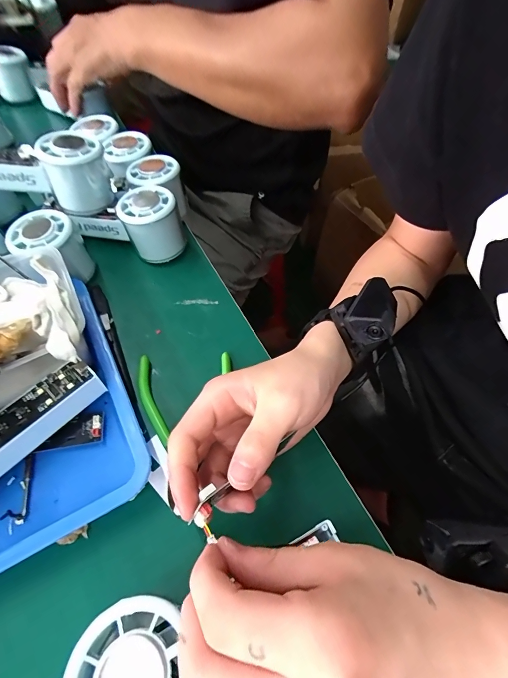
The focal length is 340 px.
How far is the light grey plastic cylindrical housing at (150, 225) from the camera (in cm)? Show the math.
Endpoints: (135, 188), (173, 259)
True size: about 8.5 cm
Apparent size = sqrt((173 - 135)^2 + (259 - 188)^2) = 81 px
Depth = focal length * true size / apparent size = 340 * 8.5 / 81 = 35.7 cm
